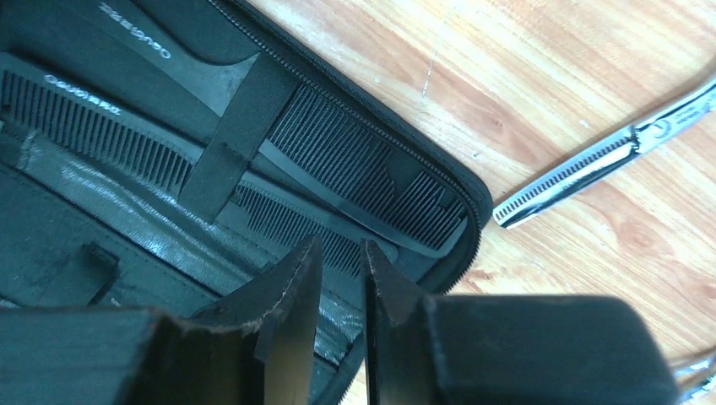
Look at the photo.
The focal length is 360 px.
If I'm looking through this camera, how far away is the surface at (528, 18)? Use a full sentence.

The camera is separated from the surface at (528, 18) by 13.5 cm.

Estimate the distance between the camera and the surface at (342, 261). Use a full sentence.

From where the picture was taken, the surface at (342, 261) is about 17.0 cm away.

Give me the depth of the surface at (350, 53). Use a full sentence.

Along the camera's viewing axis, the surface at (350, 53) is 14.4 cm out.

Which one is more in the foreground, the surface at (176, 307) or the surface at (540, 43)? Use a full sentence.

Of the surface at (176, 307) and the surface at (540, 43), the one in front from the camera's view is the surface at (540, 43).

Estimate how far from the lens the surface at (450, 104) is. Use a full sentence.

The depth of the surface at (450, 104) is 14.9 cm.

